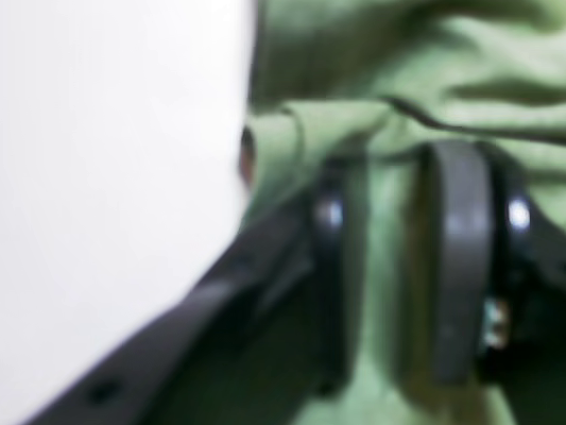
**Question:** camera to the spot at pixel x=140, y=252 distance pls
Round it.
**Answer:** The camera depth at the spot at pixel x=140, y=252 is 12cm.

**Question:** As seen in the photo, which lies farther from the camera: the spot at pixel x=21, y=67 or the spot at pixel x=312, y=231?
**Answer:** For the spot at pixel x=21, y=67 versus the spot at pixel x=312, y=231, the deeper object is the spot at pixel x=21, y=67.

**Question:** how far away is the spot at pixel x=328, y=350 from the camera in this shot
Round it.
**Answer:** The spot at pixel x=328, y=350 is at a depth of 10cm.

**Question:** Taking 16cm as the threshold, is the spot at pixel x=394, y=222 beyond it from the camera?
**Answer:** nope

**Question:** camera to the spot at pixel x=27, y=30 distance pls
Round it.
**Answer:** The camera is separated from the spot at pixel x=27, y=30 by 12cm.

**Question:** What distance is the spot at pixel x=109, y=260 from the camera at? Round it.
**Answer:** The distance from the camera to the spot at pixel x=109, y=260 is 12cm.

